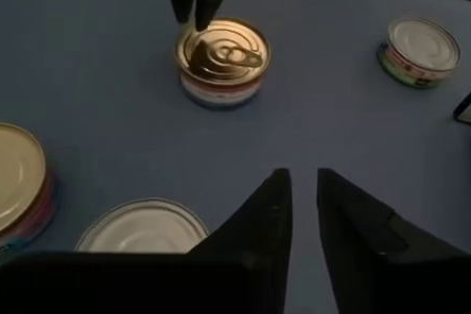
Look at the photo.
- the can near (221, 53) real width: 0.080 metres
